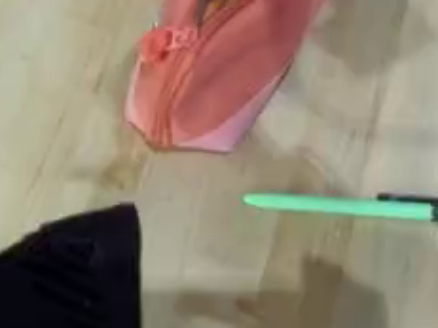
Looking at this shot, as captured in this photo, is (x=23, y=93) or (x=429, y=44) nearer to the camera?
(x=23, y=93)

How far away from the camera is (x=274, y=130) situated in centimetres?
45.8

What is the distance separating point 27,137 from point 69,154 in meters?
0.03

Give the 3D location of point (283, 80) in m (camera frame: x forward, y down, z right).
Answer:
(0.470, -0.056, 0.042)

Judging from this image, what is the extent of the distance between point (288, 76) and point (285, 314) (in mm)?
156

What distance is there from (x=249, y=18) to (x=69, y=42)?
145 millimetres

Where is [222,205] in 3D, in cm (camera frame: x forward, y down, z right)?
(44.0, 2.6, 0.2)

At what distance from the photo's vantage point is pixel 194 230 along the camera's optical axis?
0.43 m

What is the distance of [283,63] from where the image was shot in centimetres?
43.7

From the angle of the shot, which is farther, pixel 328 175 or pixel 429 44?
pixel 429 44

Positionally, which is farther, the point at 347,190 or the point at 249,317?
the point at 347,190

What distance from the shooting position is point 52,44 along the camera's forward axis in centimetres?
46.8

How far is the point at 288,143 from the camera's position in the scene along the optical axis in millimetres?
456

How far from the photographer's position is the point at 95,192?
437 millimetres

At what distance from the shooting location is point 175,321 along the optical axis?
0.41 metres

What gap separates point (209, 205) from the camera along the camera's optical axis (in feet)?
1.44

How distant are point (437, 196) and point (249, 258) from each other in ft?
0.41
